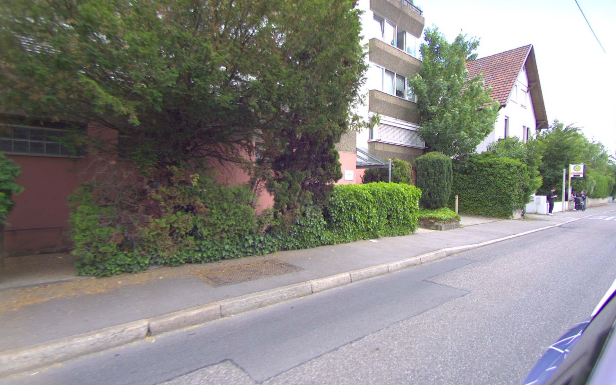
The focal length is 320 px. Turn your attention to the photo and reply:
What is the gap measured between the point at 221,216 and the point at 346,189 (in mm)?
3742

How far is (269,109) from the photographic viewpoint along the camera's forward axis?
4.39 m

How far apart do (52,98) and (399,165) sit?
42.7 feet

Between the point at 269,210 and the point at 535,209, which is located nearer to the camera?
the point at 269,210

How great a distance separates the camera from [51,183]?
6.73 metres

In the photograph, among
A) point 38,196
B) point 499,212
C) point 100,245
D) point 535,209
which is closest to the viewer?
point 100,245

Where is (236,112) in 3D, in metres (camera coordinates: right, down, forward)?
(-1.07, -1.16, 5.02)

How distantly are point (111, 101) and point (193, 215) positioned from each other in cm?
224

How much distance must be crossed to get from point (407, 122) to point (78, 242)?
17.6 m

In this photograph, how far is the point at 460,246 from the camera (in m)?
8.13

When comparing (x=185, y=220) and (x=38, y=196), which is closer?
(x=185, y=220)

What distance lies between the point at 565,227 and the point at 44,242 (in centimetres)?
1826

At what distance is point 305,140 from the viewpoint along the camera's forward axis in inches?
285

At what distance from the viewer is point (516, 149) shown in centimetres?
1815

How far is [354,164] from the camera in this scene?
15.5 meters

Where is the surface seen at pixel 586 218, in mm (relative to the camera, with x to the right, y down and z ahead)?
(16512, 1640, 18616)

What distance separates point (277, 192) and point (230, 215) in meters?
1.17

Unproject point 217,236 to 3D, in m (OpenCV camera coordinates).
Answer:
(-1.60, 0.86, 5.91)

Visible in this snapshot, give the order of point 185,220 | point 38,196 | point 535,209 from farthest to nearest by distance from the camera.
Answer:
point 535,209, point 38,196, point 185,220

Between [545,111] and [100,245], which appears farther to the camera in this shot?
[545,111]

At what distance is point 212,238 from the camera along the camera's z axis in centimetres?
584

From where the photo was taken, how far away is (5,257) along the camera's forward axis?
5.11 metres

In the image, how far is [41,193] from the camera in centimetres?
662
